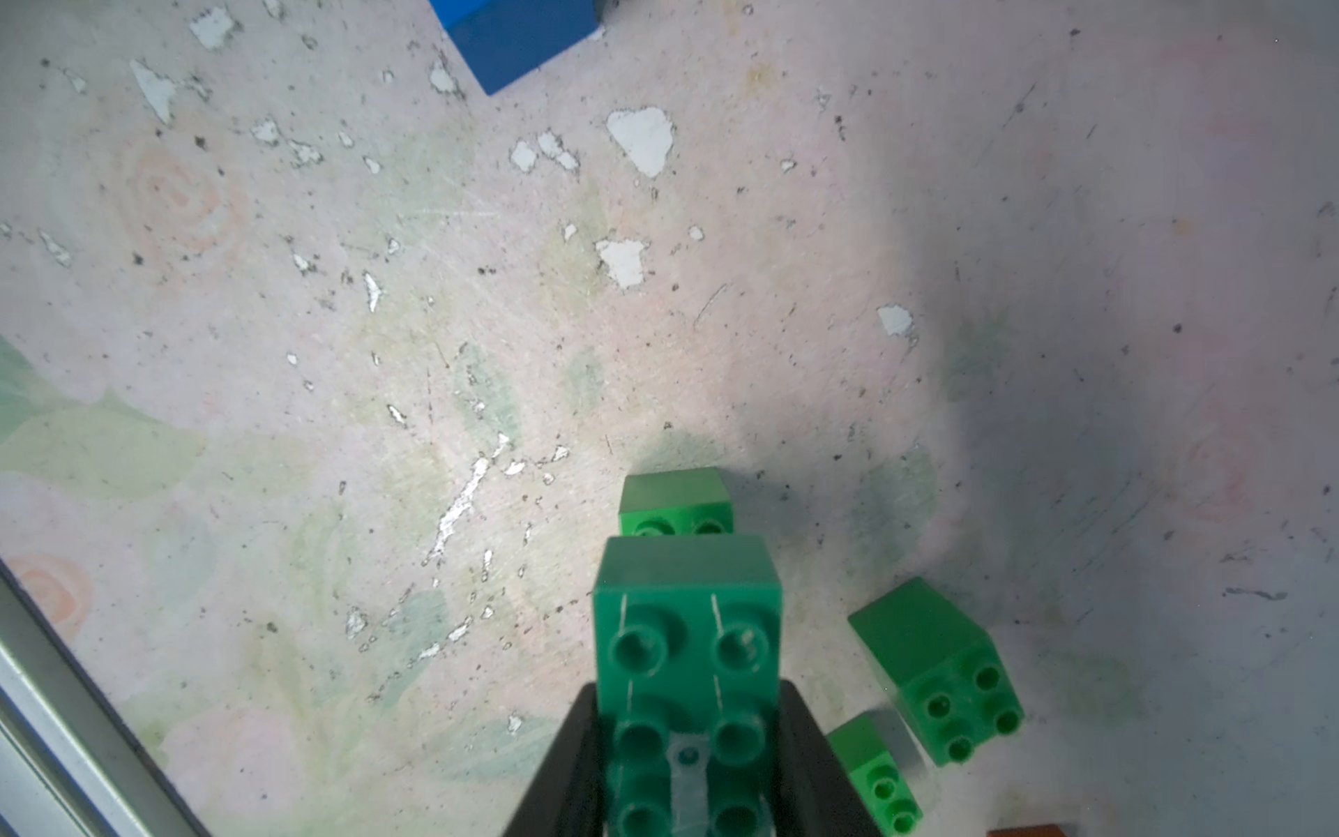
the long green lego brick seen at (x=932, y=649) width: 3.3 centimetres.
the long green lego brick seen at (x=932, y=649) z distance from camera: 14.8 centimetres.
